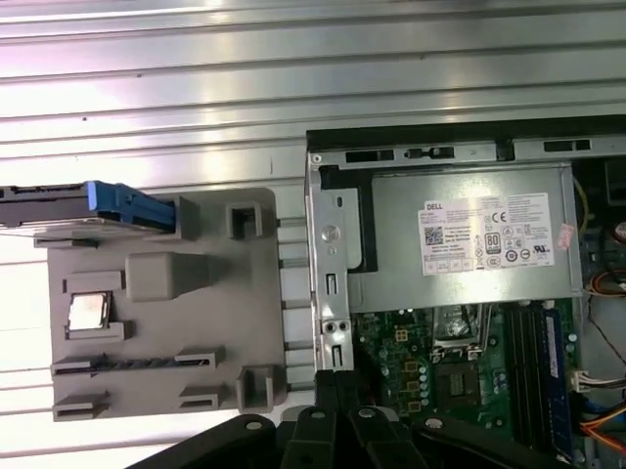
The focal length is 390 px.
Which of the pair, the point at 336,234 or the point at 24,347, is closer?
the point at 336,234

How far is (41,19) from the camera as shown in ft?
1.262

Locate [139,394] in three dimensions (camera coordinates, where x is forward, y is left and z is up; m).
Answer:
(0.362, 0.161, -0.146)

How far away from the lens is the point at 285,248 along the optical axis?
14.90 inches

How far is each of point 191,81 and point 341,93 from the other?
5.94 inches

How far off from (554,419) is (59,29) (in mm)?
603

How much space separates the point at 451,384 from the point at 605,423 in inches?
5.01

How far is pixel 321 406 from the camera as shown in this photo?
0.383ft

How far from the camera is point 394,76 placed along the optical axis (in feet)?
1.280

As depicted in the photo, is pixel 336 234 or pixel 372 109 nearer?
pixel 336 234

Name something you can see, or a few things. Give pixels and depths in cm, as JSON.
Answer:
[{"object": "disk", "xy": [49, 205], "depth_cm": 22.1}]

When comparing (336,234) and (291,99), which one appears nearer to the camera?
(336,234)

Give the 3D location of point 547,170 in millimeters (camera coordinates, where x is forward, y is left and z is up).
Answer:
(223, -137, 40)

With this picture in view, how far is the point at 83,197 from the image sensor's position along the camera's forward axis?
222 mm

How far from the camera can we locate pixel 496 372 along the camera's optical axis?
35.9 centimetres

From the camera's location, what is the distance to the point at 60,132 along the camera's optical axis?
0.380 metres

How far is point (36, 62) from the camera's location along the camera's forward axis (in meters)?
0.382

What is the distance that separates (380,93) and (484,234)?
0.732 feet
